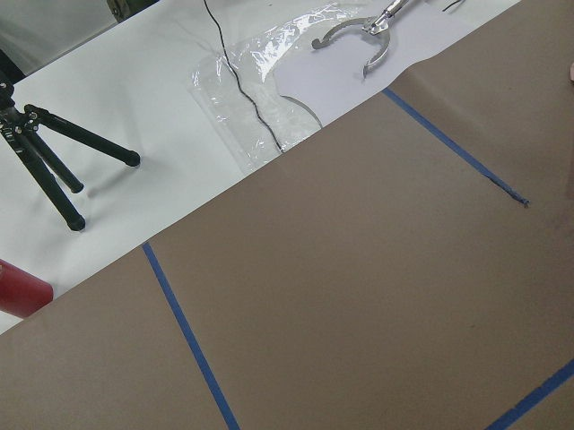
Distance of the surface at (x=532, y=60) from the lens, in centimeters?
58
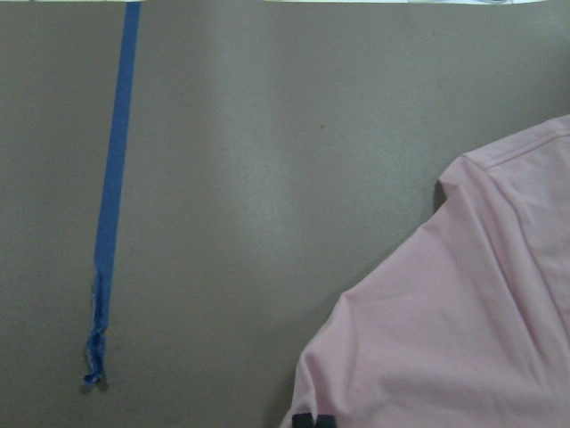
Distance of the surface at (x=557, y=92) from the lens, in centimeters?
29
